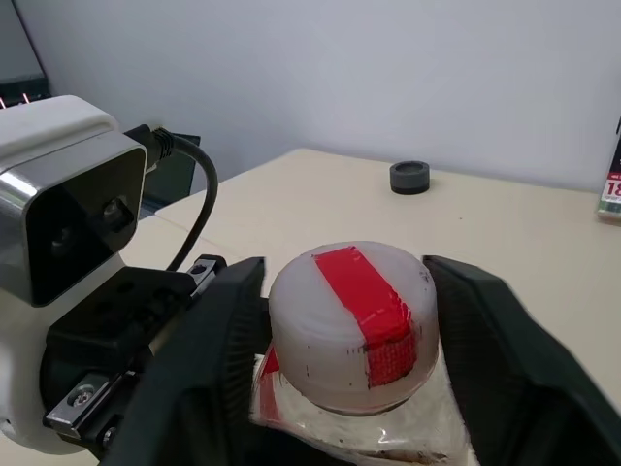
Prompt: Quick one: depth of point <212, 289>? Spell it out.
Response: Eight centimetres.

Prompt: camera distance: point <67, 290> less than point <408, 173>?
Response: Yes.

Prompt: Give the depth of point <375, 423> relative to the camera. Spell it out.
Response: Ten centimetres.

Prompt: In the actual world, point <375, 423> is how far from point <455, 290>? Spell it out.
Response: Four centimetres.

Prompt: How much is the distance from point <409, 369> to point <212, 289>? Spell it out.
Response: Five centimetres.

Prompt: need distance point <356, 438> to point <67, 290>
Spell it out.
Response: Ten centimetres.

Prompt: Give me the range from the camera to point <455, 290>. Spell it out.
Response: Eight centimetres.

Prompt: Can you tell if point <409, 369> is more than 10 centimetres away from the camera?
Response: No.

